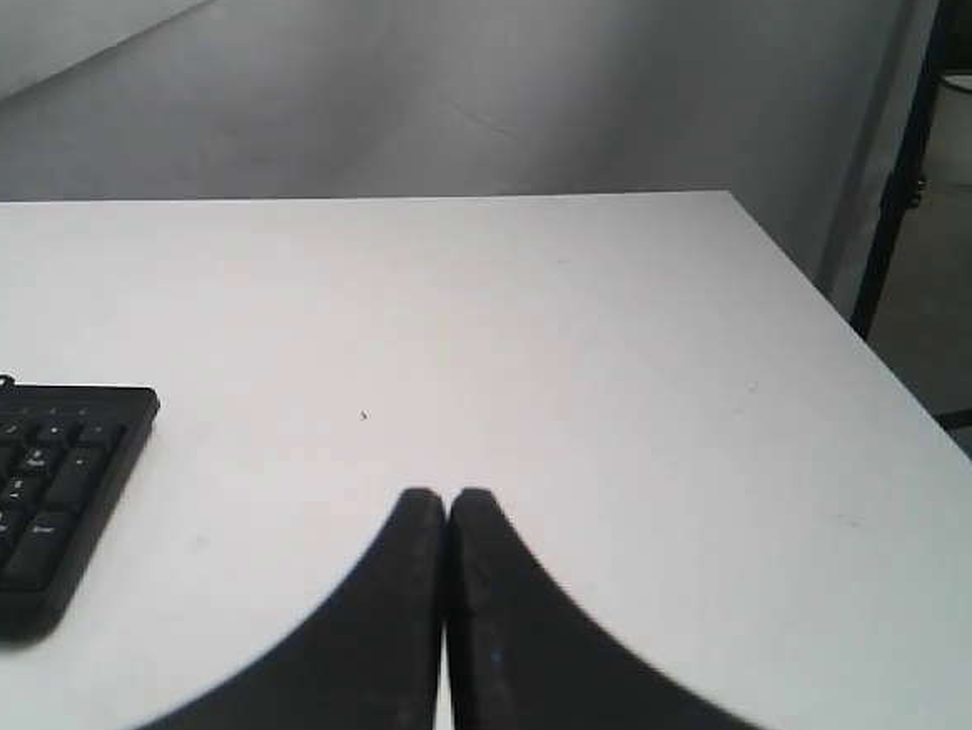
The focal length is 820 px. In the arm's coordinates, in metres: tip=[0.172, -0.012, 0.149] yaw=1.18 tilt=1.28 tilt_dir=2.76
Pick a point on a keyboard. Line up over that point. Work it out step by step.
Keyboard: pixel (15, 470)
Going straight down, the gripper lands: below the image
Offset right in the image ≈ -0.182 m
Offset up in the image ≈ 0.184 m
Image right, in the arm's axes = (cos(yaw), sin(yaw)) = (cos(1.18), sin(1.18)) = (0.381, 0.925)
Image up, in the arm's axes = (-sin(yaw), cos(yaw)) = (-0.925, 0.381)
Move = offset right × image right + offset up × image up = -0.182 × (0.381, 0.925) + 0.184 × (-0.925, 0.381) = (-0.240, -0.098) m
Goal = tip + move = (0.172, -0.012) + (-0.240, -0.098) = (-0.068, -0.110) m
Distance to move = √((-0.240)² + (-0.098)²) = 0.259 m
Lined up to begin with (within 0.02 m)? 0.259 ≥ 0.02, so no
